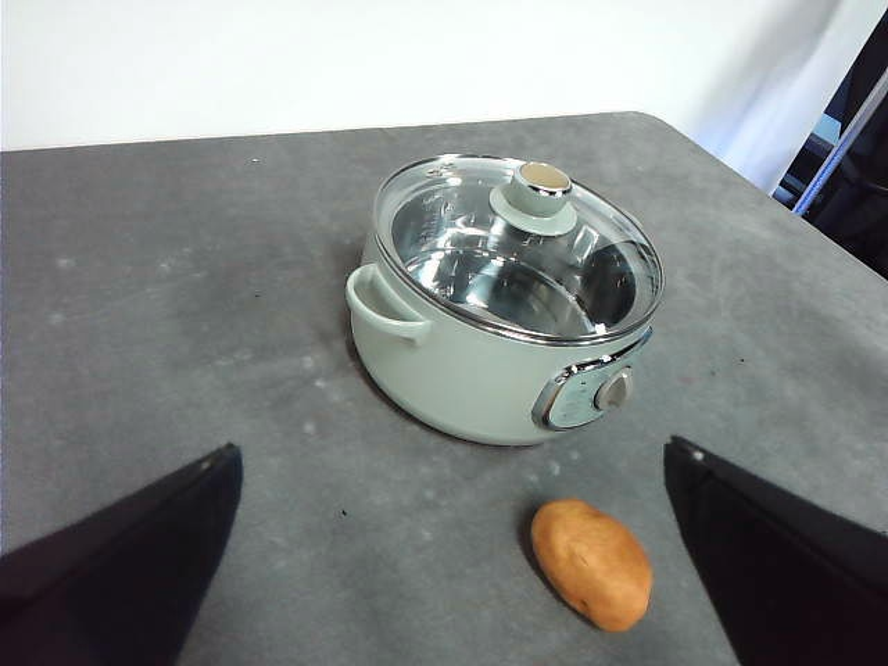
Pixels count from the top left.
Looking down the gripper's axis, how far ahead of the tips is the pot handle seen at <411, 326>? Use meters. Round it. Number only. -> 0.29
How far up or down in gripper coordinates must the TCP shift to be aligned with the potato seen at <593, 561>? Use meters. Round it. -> down by 0.21
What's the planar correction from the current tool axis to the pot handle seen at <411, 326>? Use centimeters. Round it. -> left by 3, then down by 7
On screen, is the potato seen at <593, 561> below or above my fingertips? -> below
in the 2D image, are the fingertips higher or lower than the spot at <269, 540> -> higher
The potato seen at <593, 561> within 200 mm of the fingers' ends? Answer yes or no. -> no
